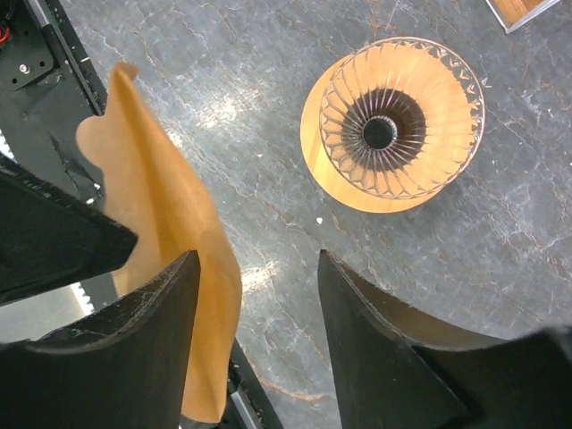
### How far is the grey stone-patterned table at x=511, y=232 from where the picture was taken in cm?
It's about 42.6 cm away.

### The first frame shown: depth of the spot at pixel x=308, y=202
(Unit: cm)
43.4 cm or so.

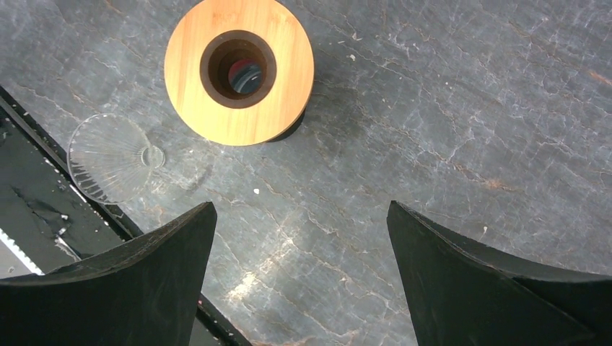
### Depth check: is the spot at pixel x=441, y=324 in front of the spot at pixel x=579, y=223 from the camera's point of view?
yes

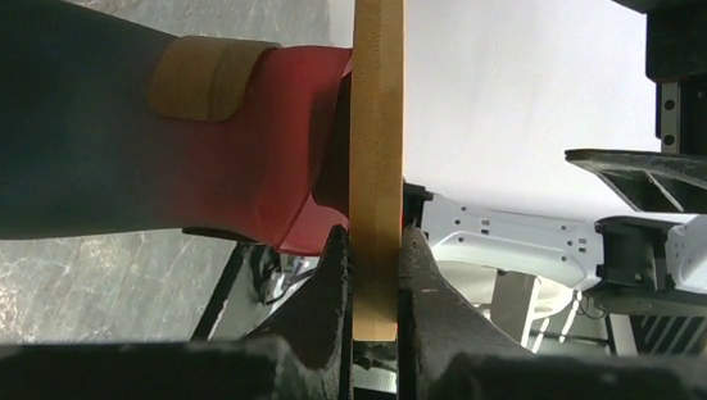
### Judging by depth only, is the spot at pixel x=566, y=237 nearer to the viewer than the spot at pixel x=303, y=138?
no

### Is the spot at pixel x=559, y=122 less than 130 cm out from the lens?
yes

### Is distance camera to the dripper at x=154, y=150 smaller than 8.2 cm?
no

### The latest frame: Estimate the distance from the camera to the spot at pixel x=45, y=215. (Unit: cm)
Looks like 18.7 cm.

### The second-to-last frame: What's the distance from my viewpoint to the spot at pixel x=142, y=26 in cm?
Depth: 39.2 cm.

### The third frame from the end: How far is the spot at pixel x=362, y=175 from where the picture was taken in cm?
The spot at pixel x=362, y=175 sits about 28.6 cm away.

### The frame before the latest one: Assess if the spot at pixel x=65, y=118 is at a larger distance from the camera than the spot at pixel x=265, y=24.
yes

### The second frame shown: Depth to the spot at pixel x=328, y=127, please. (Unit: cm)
Roughly 38.6 cm from the viewpoint.

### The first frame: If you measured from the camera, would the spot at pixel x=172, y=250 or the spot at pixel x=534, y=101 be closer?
The spot at pixel x=172, y=250 is nearer.

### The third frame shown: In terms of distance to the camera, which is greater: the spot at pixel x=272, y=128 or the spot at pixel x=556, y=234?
the spot at pixel x=556, y=234

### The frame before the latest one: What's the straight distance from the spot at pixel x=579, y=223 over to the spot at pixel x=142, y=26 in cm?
Somewhere around 59.6 cm.

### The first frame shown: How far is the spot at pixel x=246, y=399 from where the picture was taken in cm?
It's roughly 45.8 cm from the lens.

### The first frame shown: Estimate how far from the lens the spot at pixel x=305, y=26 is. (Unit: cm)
Depth: 41.9 cm.

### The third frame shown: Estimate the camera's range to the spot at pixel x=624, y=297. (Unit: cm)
Depth: 55.2 cm.

